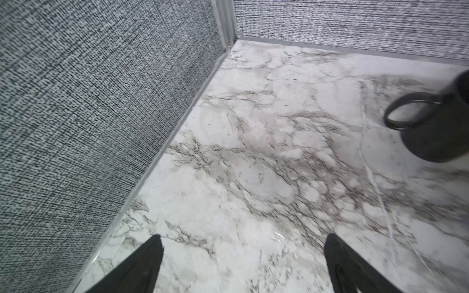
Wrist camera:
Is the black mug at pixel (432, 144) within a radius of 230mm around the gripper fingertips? no
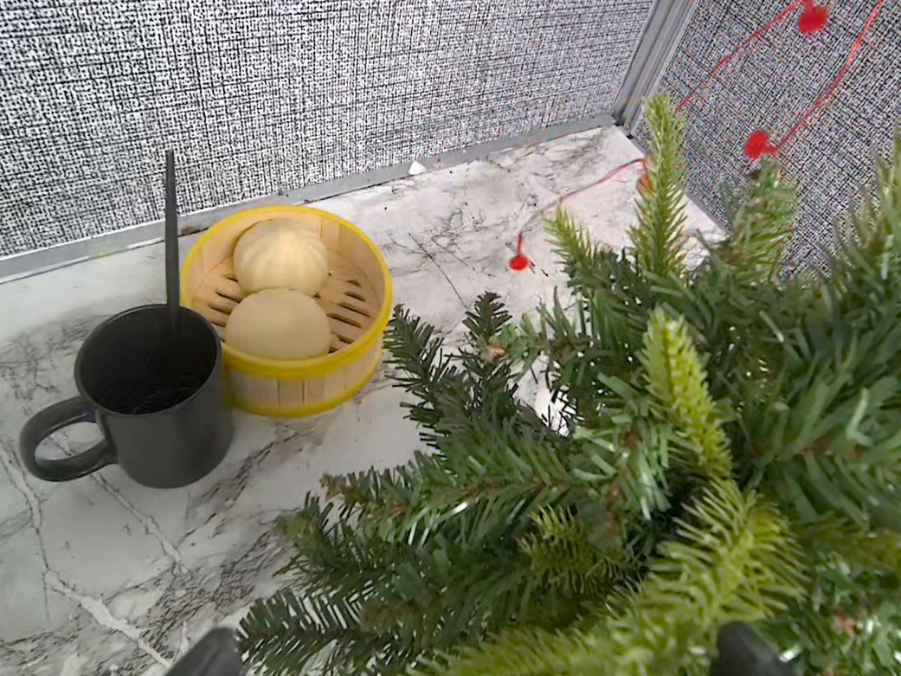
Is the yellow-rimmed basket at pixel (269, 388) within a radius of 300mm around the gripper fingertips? no
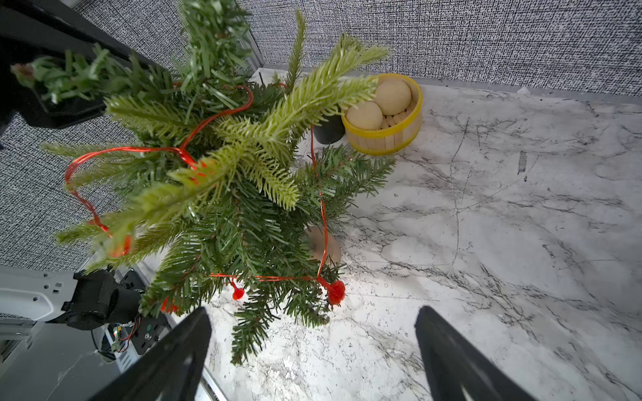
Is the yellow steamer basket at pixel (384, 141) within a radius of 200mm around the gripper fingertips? no
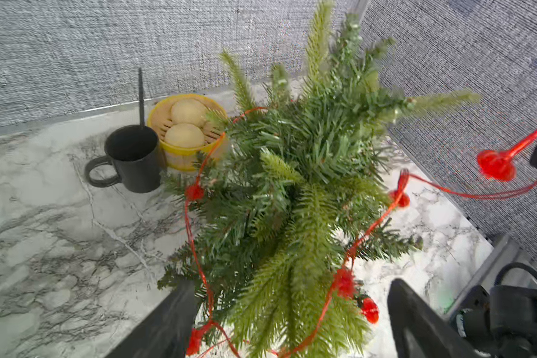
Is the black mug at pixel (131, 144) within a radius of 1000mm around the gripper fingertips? yes
